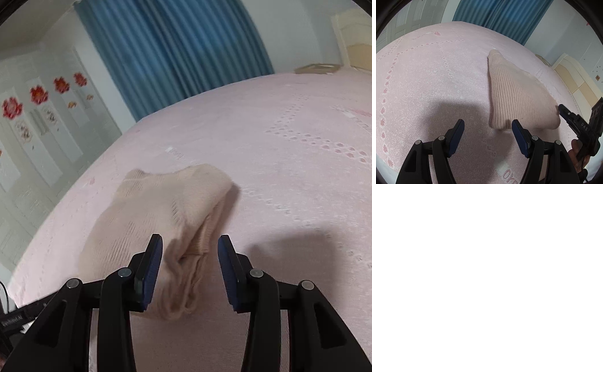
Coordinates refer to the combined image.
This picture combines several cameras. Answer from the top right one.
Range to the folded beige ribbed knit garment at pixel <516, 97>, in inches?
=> Around 7 inches.
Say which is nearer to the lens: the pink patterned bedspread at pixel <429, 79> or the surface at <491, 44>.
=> The pink patterned bedspread at pixel <429, 79> is closest.
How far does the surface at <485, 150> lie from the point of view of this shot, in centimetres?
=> Close to 13 centimetres.
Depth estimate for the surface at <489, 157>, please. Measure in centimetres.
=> The surface at <489, 157> sits about 12 centimetres away.
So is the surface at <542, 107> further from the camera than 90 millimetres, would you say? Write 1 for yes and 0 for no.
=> 1
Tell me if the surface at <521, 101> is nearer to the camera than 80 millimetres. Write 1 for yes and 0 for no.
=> 0
